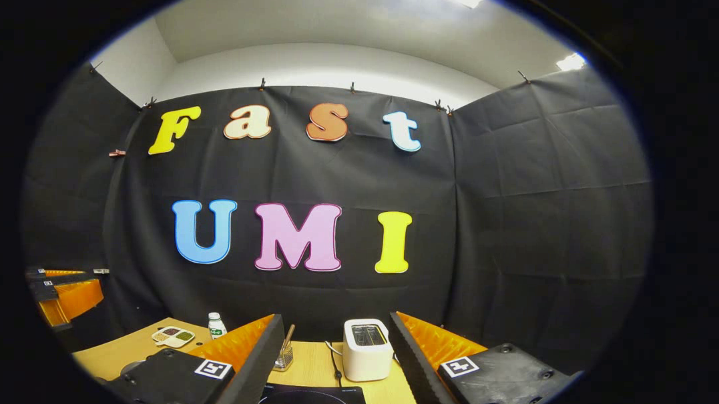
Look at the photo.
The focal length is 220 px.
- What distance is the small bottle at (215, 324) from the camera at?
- 45.2 cm.
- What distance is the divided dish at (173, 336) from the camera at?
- 42.0 cm.
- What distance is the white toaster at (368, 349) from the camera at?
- 41.6 cm.
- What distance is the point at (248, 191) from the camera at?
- 88.7 cm.
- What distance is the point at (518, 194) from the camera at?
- 79.7 cm.
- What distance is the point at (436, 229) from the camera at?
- 106.2 cm.
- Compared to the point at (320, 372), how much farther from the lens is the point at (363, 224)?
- 52.9 cm.
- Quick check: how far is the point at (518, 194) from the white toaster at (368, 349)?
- 93.0 cm.
